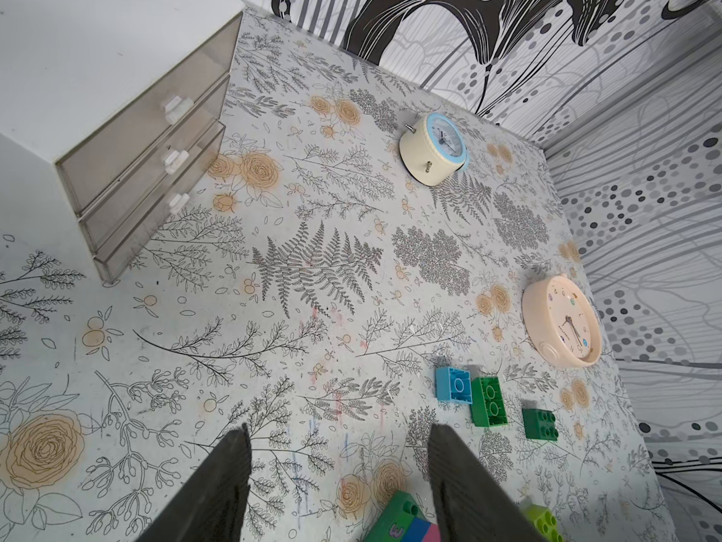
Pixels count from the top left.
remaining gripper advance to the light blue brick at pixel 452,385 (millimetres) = 185
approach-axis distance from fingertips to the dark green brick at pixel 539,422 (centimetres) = 19.9
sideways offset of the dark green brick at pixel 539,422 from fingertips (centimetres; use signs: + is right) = 24.8
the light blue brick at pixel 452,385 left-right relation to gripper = right
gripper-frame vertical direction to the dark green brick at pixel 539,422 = down
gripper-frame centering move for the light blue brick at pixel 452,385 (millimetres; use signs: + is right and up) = [127, -178]
